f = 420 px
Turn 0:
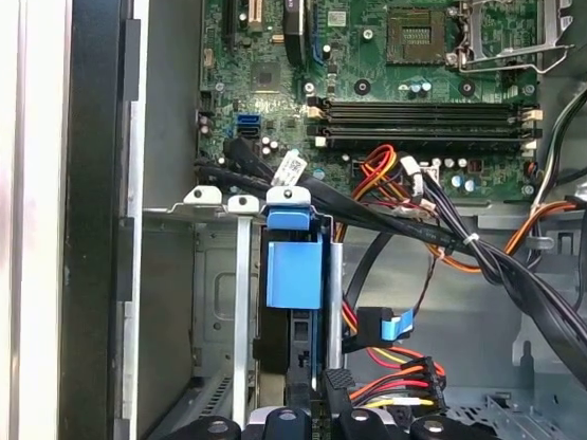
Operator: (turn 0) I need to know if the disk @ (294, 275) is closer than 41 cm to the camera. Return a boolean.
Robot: True
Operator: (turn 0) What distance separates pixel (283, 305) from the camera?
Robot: Close to 16.4 cm.
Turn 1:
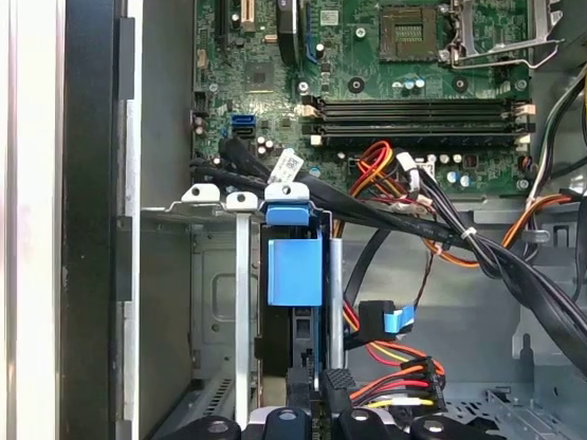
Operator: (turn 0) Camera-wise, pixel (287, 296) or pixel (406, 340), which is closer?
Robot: Pixel (287, 296) is in front.
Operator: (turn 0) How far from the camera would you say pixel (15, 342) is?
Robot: About 33.3 cm.
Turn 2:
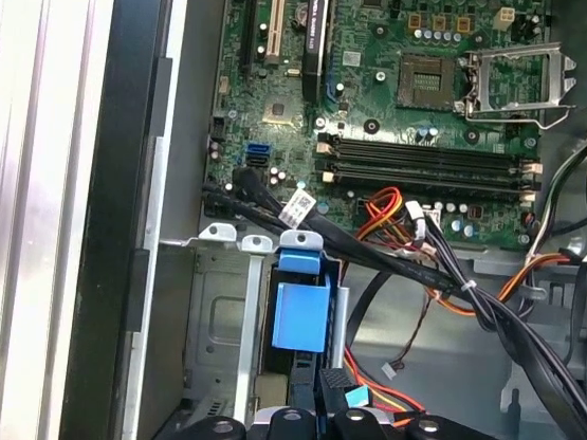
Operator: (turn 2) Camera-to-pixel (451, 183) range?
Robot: 30.3 cm.
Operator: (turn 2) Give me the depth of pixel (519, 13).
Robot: Roughly 32.0 cm from the viewpoint.
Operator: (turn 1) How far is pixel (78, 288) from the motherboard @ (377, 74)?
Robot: 24.7 cm or so.
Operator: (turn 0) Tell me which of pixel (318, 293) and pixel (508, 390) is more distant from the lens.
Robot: Pixel (508, 390), it's more distant.
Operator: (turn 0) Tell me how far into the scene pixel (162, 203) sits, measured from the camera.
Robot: 22.4 cm or so.
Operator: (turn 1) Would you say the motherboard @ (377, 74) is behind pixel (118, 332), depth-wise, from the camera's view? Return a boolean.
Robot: True
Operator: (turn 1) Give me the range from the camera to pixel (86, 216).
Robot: Close to 15.0 cm.
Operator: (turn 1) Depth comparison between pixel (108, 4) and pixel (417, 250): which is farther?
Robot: Pixel (417, 250).
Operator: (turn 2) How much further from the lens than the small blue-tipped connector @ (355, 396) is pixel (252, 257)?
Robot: 3.2 cm.
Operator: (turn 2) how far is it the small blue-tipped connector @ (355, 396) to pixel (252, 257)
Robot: Around 6.7 cm, point to point.
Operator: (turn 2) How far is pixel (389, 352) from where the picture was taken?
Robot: That's 32.0 cm.
